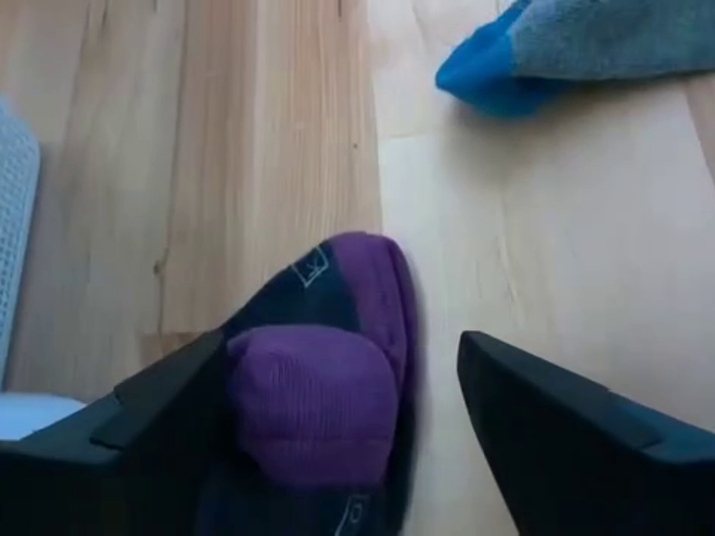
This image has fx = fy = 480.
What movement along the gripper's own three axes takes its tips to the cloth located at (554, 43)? Estimate: 2.5 inches right, 2.8 inches up and 2.1 inches forward.
